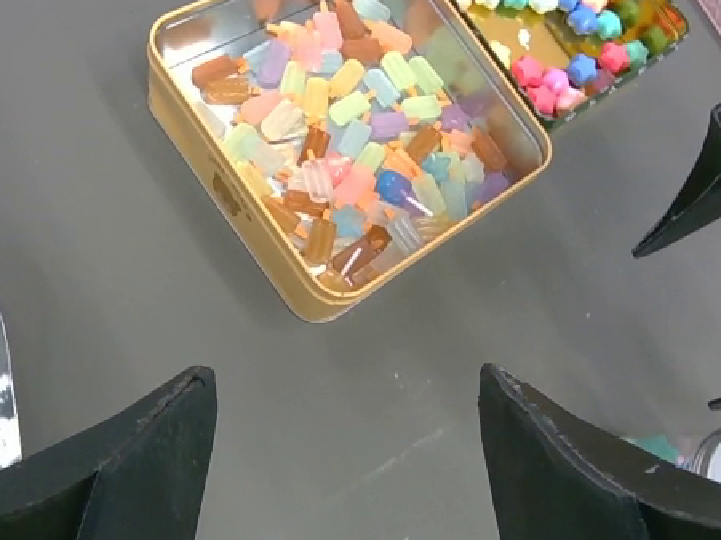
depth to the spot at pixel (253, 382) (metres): 0.344
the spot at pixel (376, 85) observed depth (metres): 0.419
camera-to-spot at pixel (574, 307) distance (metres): 0.427
